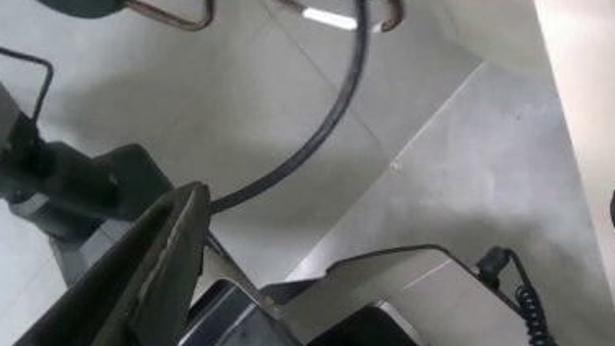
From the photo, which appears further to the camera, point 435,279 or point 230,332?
point 435,279

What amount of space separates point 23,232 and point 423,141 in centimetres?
81.7

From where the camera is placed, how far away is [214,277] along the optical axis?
1.958 ft

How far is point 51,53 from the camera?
0.76 metres

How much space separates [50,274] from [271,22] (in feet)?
1.83

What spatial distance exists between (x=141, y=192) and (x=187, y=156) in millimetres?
246

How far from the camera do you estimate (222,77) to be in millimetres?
918

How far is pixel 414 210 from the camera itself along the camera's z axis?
119.1 centimetres

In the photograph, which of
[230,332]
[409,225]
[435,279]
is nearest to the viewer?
[230,332]

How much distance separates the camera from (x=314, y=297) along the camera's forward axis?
2.753 feet

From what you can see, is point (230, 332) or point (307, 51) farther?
point (307, 51)

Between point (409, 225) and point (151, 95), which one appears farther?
point (409, 225)

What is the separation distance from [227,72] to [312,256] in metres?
0.56

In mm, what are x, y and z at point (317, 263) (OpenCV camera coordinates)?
(27, 222, 1296)

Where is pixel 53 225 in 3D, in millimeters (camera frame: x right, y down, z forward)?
(-299, 64, 669)

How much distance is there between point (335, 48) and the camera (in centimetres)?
101.1

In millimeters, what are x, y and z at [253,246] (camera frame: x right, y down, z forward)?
(-115, 164, 1184)

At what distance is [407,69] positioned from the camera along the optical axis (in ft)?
3.63

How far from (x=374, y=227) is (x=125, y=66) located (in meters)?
0.66

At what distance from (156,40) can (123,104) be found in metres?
0.11

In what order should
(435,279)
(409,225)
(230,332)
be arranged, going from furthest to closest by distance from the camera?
(409,225), (435,279), (230,332)

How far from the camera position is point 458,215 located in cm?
112.2

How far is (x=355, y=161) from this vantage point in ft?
3.98
